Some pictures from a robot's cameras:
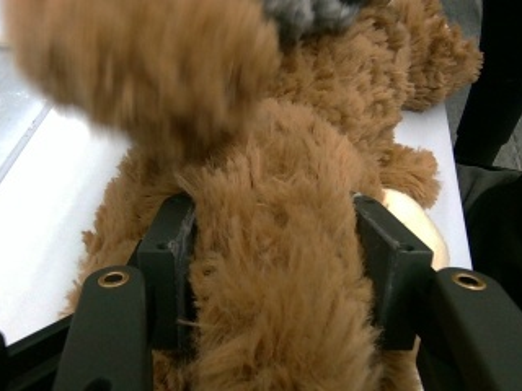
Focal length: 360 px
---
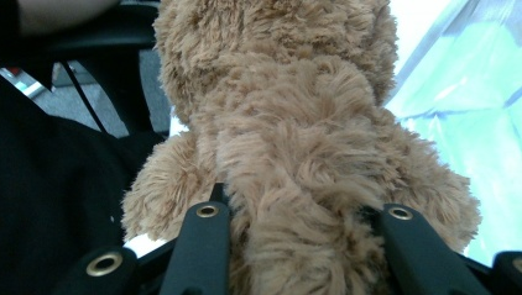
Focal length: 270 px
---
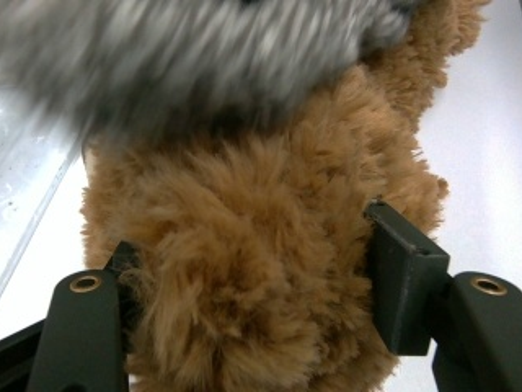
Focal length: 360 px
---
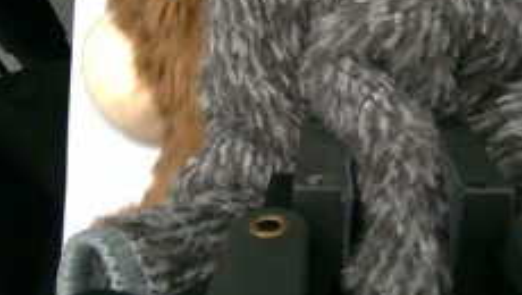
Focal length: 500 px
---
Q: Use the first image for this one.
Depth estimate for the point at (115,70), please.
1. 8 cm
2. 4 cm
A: 1
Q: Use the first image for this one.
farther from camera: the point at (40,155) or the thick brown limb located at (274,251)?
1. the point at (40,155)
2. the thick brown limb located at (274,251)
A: 1
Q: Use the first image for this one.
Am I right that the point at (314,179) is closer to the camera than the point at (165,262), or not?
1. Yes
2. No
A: 2
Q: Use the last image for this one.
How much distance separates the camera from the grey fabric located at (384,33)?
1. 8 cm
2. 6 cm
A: 1
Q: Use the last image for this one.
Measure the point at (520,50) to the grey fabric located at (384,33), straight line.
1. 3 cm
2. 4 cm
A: 1
